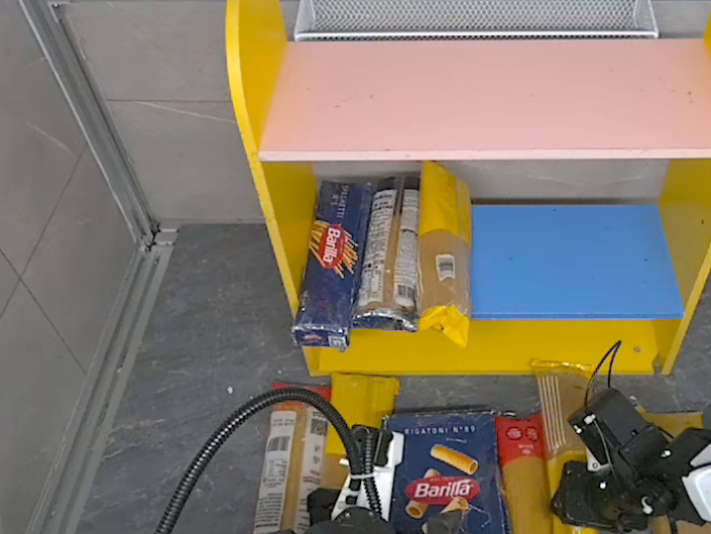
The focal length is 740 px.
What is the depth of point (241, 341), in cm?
108.3
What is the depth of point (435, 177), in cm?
103.6
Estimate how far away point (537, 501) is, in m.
0.889
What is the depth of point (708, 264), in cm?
86.3
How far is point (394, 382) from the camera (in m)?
1.022
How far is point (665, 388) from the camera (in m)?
1.034
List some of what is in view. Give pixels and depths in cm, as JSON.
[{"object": "blue Barilla spaghetti box", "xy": [329, 287], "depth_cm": 91.4}, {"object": "yellow shelf unit", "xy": [633, 154], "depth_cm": 73.8}]
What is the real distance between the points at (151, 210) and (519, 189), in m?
0.625
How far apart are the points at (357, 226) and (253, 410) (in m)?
0.499
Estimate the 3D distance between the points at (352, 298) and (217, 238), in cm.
42.1
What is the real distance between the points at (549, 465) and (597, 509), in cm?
13.1
